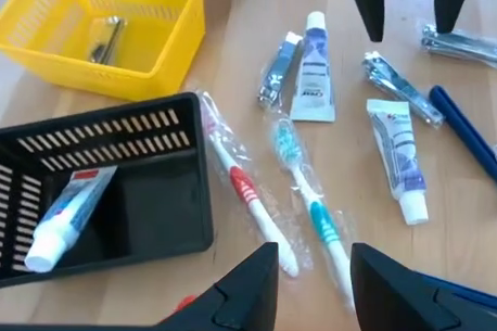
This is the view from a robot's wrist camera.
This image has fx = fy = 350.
I'm wondering whether the small white toothpaste tube at pixel (66, 216) is less wide than 39 millimeters. Write 1 for yes and 0 for no.
Answer: 1
Could you check which is nearer to the camera, the black basket at pixel (151, 220) or the small white toothpaste tube at pixel (66, 216)? Reply in plain English.
Answer: Closer: the small white toothpaste tube
